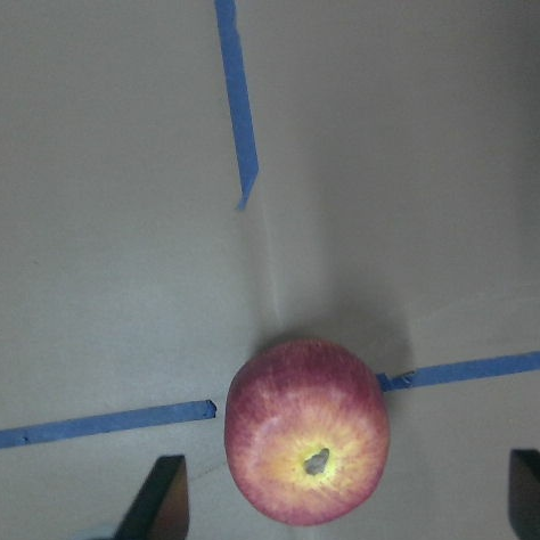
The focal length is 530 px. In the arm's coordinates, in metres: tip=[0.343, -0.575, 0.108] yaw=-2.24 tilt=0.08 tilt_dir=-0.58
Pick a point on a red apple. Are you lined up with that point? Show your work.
Red apple: pixel (307, 422)
Where the gripper would land: (336, 413)
Offset right in the picture ~ -0.012 m
Offset up in the picture ~ -0.003 m
Picture right, in the arm's axes = (cos(yaw), sin(yaw)) = (cos(-2.24), sin(-2.24)) = (-0.620, -0.784)
Picture up, in the arm's axes = (-sin(yaw), cos(yaw)) = (0.784, -0.620)
Move = offset right * picture right + offset up * picture up = -0.012 * (-0.620, -0.784) + (-0.003) * (0.784, -0.620) = (0.005, 0.011) m
Goal = tip + move = (0.343, -0.575) + (0.005, 0.011) = (0.348, -0.564) m
Distance to move = sqrt(0.005**2 + 0.011**2) = 0.012 m
Lined up (within 0.02 m)? 0.012 < 0.02, so yes
